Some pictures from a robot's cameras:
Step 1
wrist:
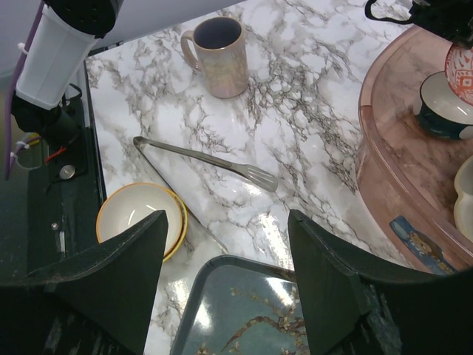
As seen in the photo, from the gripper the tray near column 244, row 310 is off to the right.
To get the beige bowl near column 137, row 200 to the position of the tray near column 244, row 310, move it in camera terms 0.149 m right, 0.145 m down and 0.019 m back.
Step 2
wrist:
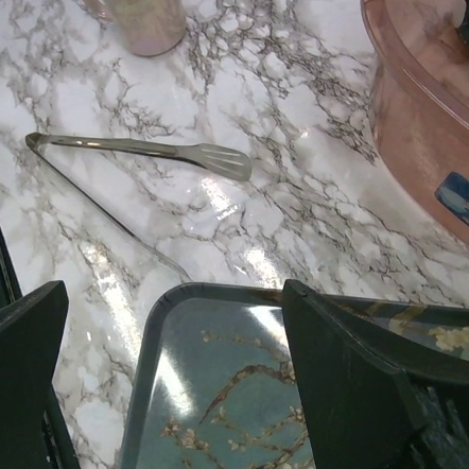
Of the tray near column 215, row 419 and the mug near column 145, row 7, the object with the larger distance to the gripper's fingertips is the mug.
